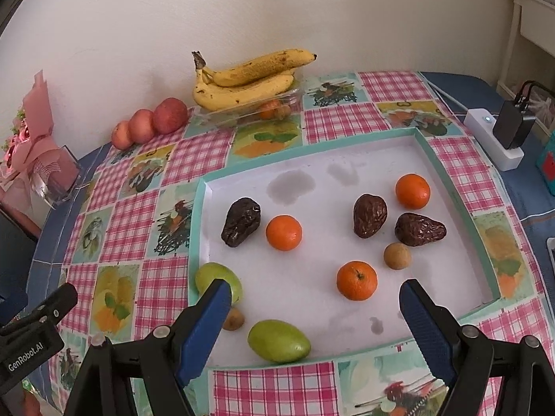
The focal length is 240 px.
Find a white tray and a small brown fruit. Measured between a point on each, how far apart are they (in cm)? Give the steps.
White tray: at (291, 287), depth ≈ 23.7 cm
Small brown fruit: at (397, 256), depth ≈ 21.6 cm
Offset in the image plane ≈ 10.6 cm
Depth offset = 23.7 - 21.6 = 2.1 cm
Total distance = √(offset in the image plane² + depth offset²) = √(10.6² + 2.1²) = 10.8 cm
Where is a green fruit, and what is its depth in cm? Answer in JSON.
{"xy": [276, 340], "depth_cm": 18.0}
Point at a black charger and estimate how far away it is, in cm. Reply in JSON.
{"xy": [511, 127], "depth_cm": 23.8}
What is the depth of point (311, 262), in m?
0.247
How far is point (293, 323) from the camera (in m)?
0.218
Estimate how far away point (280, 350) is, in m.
0.177
